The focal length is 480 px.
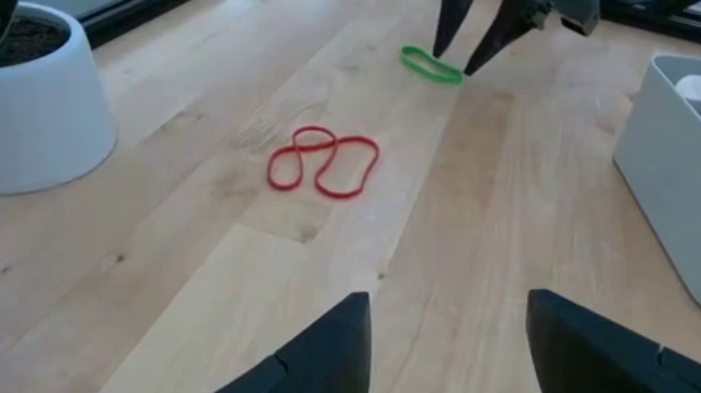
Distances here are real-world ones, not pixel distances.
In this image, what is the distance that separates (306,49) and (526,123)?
0.697 ft

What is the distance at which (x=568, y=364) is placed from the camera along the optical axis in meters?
0.080

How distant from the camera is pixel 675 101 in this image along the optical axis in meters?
0.291

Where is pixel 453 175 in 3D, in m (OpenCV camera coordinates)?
(0.074, -0.015, 0.337)

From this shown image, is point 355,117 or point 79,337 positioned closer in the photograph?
point 79,337

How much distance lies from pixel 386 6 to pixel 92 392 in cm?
48.5

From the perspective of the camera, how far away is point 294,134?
359 millimetres

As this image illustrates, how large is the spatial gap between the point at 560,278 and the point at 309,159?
181 mm

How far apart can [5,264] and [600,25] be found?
2.116 ft

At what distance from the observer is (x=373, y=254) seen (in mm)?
276

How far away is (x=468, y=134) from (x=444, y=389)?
0.220 metres

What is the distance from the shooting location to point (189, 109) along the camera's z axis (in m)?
0.373

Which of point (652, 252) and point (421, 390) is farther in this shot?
point (652, 252)

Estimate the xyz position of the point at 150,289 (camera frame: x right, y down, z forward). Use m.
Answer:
(-0.099, 0.047, 0.250)

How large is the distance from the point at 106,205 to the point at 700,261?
34.6 cm

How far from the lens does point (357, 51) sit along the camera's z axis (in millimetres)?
469

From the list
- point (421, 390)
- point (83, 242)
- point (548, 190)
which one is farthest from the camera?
point (548, 190)

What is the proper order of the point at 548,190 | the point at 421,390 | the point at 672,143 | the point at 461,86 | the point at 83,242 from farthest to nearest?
1. the point at 461,86
2. the point at 548,190
3. the point at 672,143
4. the point at 83,242
5. the point at 421,390

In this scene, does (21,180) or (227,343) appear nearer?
(227,343)

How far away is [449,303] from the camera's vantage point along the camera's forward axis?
0.254 meters

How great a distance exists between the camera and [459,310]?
25.1 centimetres

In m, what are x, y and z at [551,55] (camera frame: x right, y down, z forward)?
(0.218, -0.153, 0.508)

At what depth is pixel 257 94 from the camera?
1.298 feet
